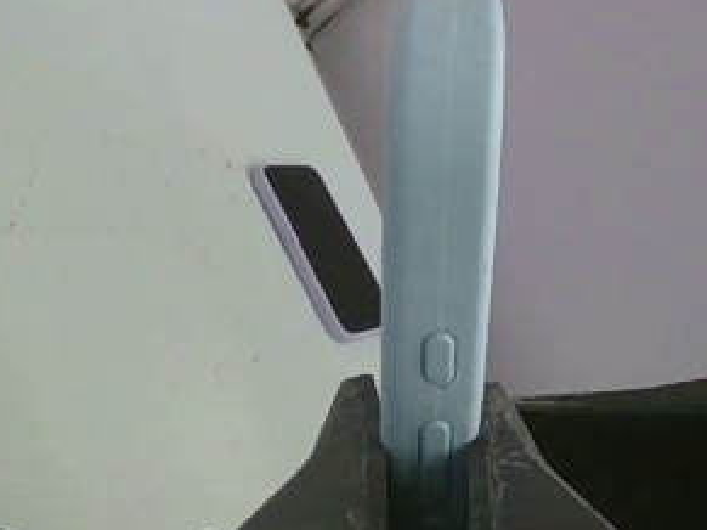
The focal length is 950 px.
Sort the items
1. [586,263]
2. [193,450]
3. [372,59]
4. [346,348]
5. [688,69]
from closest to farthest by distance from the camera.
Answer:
[193,450] < [346,348] < [688,69] < [586,263] < [372,59]

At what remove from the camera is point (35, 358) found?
0.505 meters

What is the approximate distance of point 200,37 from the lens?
30.73 inches

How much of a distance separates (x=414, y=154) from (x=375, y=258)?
0.686m

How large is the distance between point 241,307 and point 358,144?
348 millimetres

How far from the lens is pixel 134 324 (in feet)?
1.857

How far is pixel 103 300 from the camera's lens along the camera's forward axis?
1.836 ft

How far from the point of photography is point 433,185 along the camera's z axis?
10.2 centimetres

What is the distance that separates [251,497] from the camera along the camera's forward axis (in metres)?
0.561

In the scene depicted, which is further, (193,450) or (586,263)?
(586,263)

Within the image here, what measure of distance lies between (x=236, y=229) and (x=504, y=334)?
0.284 meters

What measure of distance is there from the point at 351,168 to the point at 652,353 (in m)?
0.305

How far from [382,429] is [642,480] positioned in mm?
119

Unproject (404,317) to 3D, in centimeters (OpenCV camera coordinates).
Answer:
(0.6, 0.6, 10.8)

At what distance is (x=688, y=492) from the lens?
210mm

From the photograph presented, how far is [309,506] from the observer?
0.097m

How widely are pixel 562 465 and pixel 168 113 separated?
21.19 inches

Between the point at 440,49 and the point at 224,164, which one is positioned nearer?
the point at 440,49

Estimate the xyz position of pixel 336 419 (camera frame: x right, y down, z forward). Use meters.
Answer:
(-0.002, 0.021, 0.129)

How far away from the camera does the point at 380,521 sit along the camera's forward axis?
9.7 centimetres

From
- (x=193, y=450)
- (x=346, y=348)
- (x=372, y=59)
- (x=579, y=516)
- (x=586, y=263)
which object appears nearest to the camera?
(x=579, y=516)

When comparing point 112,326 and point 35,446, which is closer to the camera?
point 35,446

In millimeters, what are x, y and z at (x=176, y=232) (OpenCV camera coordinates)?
(-114, -21, 636)
